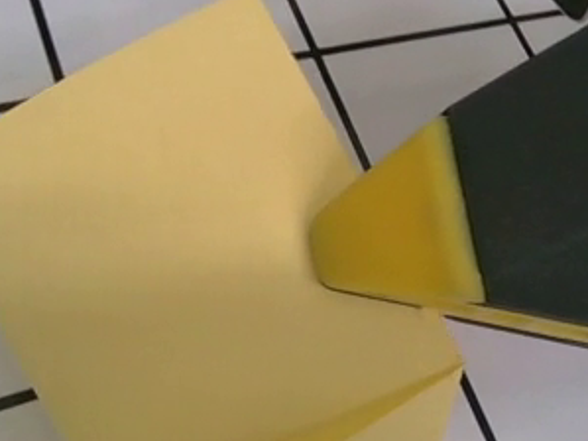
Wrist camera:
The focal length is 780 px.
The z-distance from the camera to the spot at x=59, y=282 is fifteen centimetres.
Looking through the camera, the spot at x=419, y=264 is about fourteen centimetres away.
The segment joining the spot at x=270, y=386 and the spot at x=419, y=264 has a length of four centimetres.
